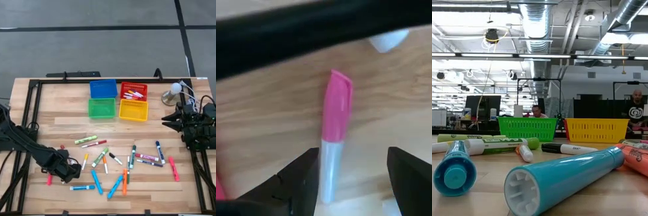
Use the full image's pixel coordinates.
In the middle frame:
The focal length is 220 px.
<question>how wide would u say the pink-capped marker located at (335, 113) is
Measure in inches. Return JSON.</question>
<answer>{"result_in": 0.5}</answer>
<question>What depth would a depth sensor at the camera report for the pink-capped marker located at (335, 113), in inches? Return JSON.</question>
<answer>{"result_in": 4.5}</answer>
